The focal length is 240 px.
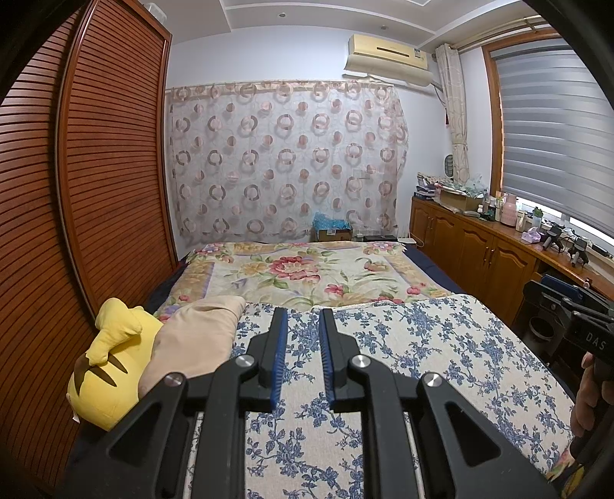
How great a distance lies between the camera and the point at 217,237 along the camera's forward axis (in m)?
2.156

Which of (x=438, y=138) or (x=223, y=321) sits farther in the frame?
(x=438, y=138)

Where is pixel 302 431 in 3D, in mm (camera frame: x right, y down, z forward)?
(-2, 218, 234)

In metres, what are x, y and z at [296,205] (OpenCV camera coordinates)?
(-0.080, -0.459, 2.142)

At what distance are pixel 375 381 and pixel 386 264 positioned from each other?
4.337 ft

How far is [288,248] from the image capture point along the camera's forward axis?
4.970 feet

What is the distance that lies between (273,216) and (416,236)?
4.789 feet

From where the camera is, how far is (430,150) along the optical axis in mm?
2055

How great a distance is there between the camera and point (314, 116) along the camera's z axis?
1848mm

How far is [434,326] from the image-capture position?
1.333 feet

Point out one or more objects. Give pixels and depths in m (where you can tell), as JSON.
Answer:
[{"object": "beige garment", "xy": [192, 338], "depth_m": 0.333}, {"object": "bed", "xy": [441, 338], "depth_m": 0.372}, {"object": "yellow plush toy", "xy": [111, 369]}]

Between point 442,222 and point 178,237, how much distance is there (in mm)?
2467

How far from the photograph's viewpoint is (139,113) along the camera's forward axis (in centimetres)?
72.8

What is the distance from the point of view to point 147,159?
0.889m

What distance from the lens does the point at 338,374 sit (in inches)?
2.90

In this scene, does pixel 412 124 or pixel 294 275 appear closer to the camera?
pixel 294 275

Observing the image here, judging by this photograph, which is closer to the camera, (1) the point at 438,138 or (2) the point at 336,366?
(2) the point at 336,366

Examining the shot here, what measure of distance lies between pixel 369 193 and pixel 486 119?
4.609 feet
